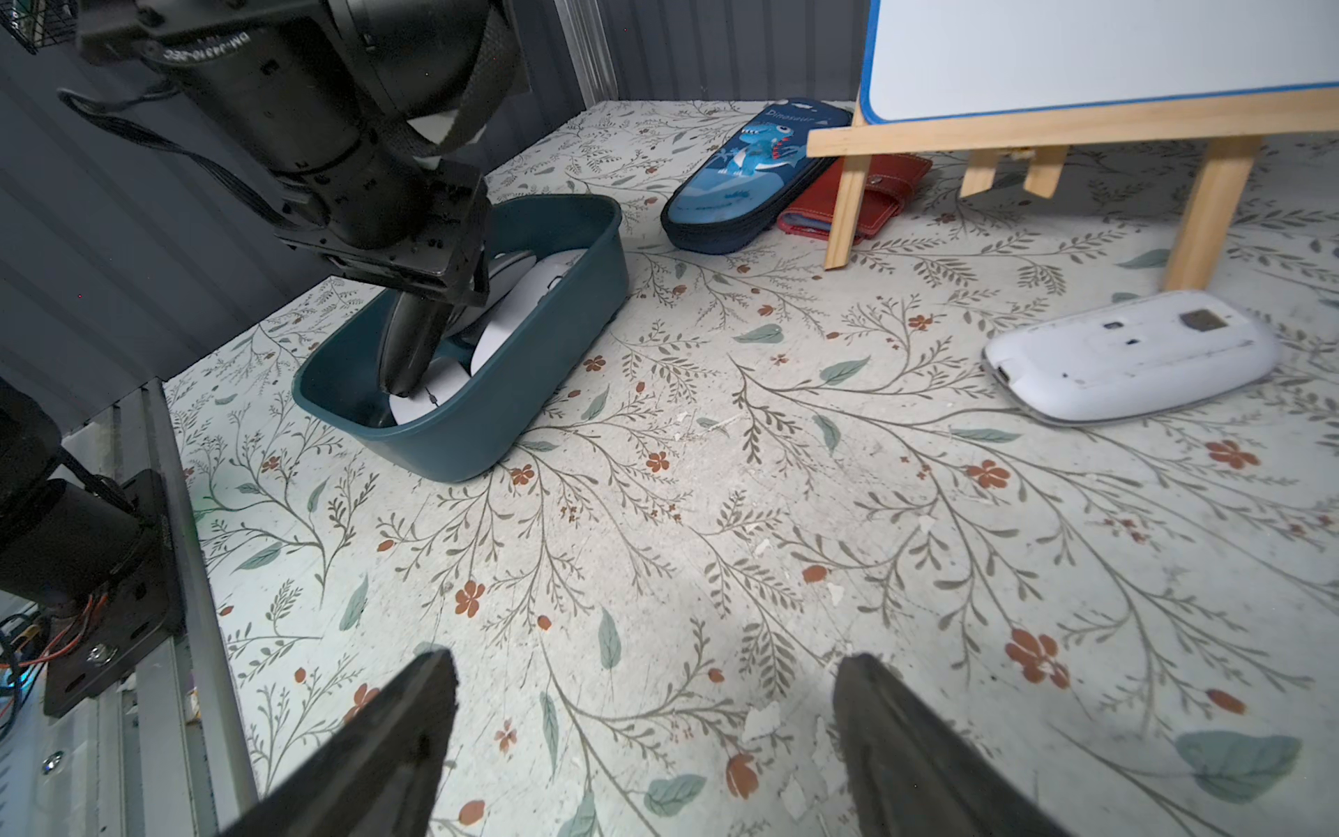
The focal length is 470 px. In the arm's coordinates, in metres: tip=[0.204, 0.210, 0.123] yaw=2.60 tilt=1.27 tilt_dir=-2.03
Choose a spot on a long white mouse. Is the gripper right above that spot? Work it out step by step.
Long white mouse: at (443, 376)
Going straight down, the gripper lands at: (727, 788)
Offset right in the image ~ -0.178 m
Offset up in the image ~ 0.226 m
Image right, in the arm's axes = (cos(yaw), sin(yaw)) = (cos(2.60), sin(2.60)) = (-0.857, 0.516)
Image up, in the arm's axes = (-sin(yaw), cos(yaw)) = (-0.516, -0.857)
Move = offset right * image right + offset up * image up = -0.178 * (-0.857, 0.516) + 0.226 * (-0.516, -0.857) = (0.036, -0.286) m
Target = tip + move = (0.204, 0.210) + (0.036, -0.286) = (0.240, -0.076) m
Distance to move = sqrt(0.036**2 + (-0.286)**2) = 0.288 m
Lined up (within 0.02 m)? 0.288 >= 0.02, so no
